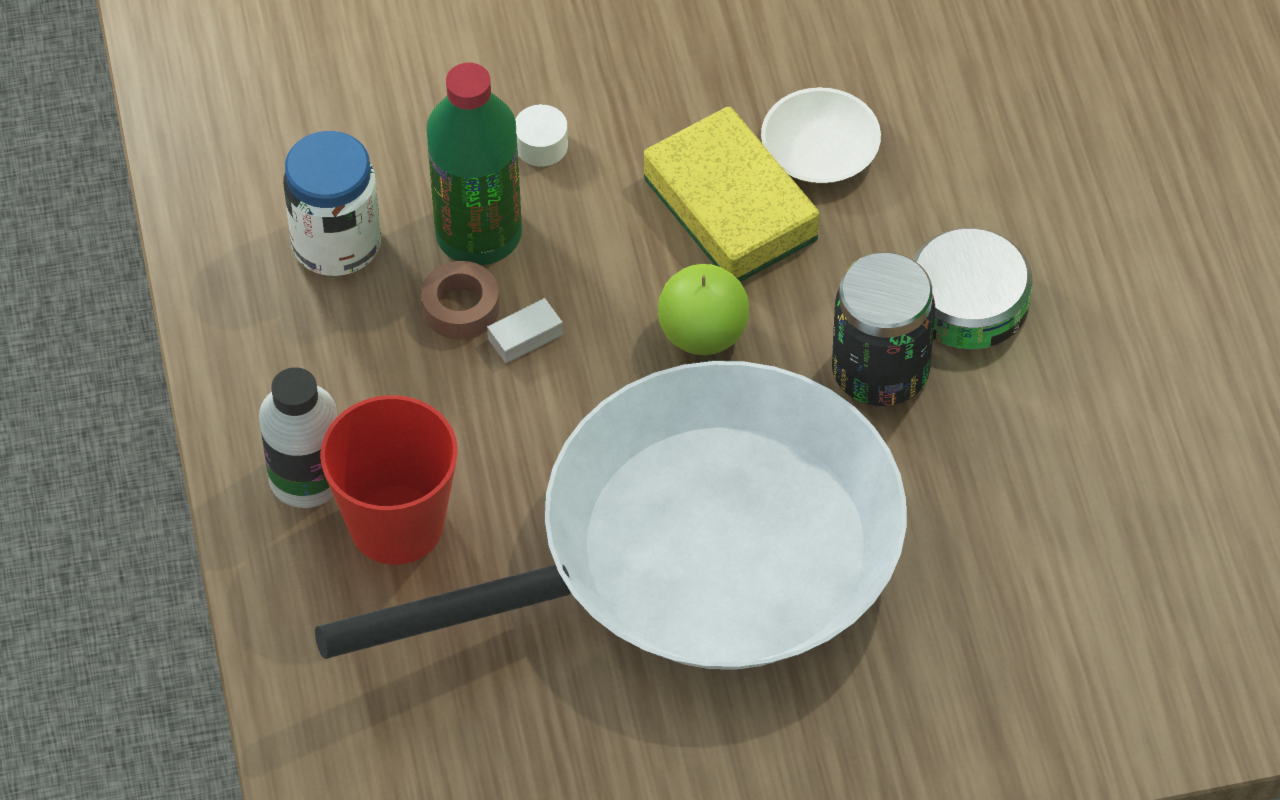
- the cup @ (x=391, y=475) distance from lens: 2.81 meters
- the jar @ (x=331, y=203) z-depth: 2.84 meters
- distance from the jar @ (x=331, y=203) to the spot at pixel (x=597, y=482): 0.27 meters
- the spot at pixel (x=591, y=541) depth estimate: 2.79 meters
